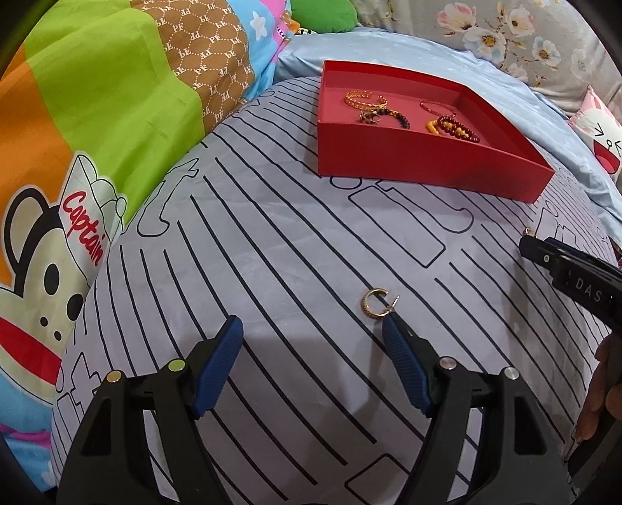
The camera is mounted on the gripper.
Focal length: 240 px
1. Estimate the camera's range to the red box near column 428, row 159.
Roughly 0.158 meters from the viewpoint.
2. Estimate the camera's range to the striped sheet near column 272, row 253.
Roughly 0.147 meters from the viewpoint.
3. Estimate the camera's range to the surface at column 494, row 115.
Roughly 0.211 meters from the viewpoint.
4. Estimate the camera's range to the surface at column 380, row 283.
Roughly 0.136 meters from the viewpoint.
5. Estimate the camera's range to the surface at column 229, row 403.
Roughly 0.100 meters from the viewpoint.
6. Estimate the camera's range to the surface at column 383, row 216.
Roughly 0.163 meters from the viewpoint.
